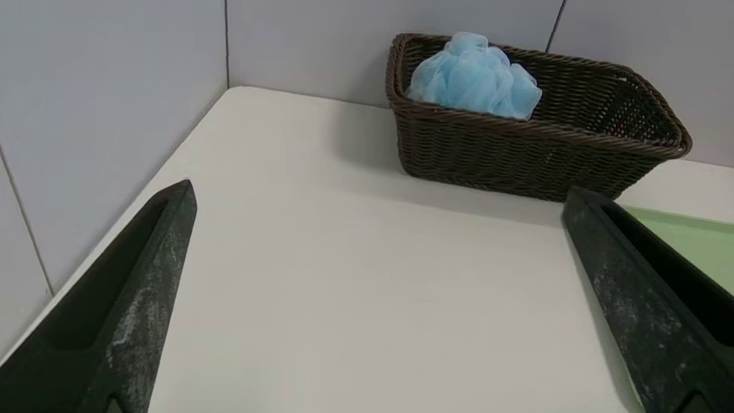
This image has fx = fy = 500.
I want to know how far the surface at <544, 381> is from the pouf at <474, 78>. 11.3 in.
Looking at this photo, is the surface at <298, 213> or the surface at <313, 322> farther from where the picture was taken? The surface at <298, 213>.
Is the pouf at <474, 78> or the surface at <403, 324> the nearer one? The surface at <403, 324>.
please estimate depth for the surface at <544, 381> 14.0 in.
